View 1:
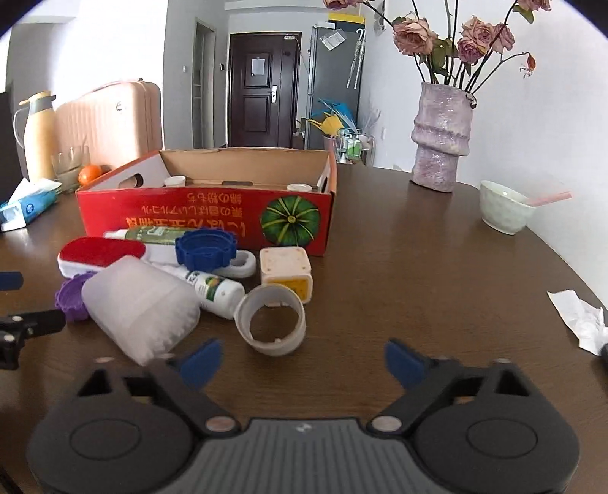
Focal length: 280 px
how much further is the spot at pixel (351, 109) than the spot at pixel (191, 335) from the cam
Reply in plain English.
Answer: The difference in camera distance, the spot at pixel (351, 109) minus the spot at pixel (191, 335), is 2.46 m.
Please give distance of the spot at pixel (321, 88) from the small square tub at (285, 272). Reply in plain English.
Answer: The 3D distance between the spot at pixel (321, 88) and the small square tub at (285, 272) comes to 3.07 m.
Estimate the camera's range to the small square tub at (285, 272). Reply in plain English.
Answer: The depth of the small square tub at (285, 272) is 0.22 m.
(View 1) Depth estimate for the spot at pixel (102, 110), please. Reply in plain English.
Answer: The spot at pixel (102, 110) is at a depth of 0.46 m.
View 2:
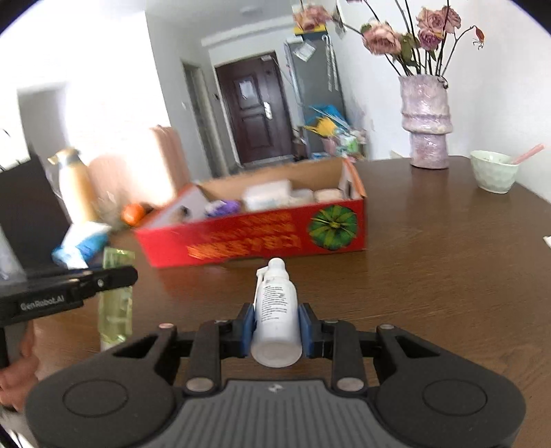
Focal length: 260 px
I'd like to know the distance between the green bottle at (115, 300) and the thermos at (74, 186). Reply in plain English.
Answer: The thermos at (74, 186) lies at a distance from the green bottle at (115, 300) of about 0.75 m.
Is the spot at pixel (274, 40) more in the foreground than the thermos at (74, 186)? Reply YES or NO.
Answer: NO.
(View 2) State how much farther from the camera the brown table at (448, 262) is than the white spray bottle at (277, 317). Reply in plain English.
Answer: Compared with the white spray bottle at (277, 317), the brown table at (448, 262) is farther from the lens by 0.13 m.
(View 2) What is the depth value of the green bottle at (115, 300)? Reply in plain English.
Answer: From the lens, the green bottle at (115, 300) is about 0.20 m away.
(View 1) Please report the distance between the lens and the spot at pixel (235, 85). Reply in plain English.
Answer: The spot at pixel (235, 85) sits 3.86 m from the camera.
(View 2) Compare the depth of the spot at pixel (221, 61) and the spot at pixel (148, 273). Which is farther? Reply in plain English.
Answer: Between the spot at pixel (221, 61) and the spot at pixel (148, 273), the more distant from the lens is the spot at pixel (221, 61).
